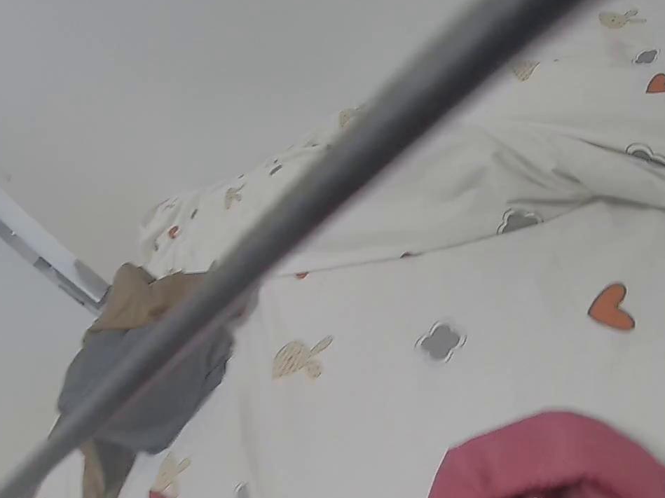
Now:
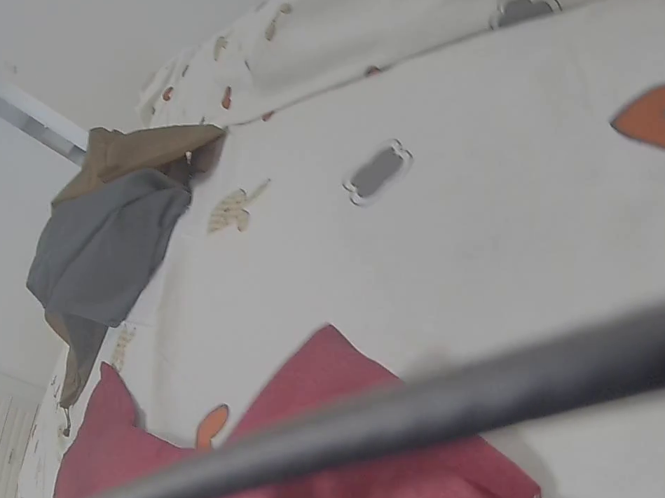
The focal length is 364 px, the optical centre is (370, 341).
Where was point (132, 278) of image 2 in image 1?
[179, 410]
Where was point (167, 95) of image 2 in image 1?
[172, 233]
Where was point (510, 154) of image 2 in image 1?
[533, 335]
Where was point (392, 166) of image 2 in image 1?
[452, 341]
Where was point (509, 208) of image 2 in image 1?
[540, 369]
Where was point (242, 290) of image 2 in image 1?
[336, 426]
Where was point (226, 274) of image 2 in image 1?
[311, 413]
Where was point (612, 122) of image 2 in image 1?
[589, 313]
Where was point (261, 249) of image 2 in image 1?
[347, 395]
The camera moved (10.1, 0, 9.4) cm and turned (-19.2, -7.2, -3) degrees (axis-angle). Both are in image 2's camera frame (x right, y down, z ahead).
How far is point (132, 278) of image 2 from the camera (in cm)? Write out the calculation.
Match in image 1: (179, 410)
Lens distortion: too large to triangulate
Depth by eye ≈ 42.3 cm
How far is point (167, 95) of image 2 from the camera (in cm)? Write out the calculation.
Match in image 1: (172, 233)
Lens distortion: too large to triangulate
Depth by eye ≈ 78.2 cm
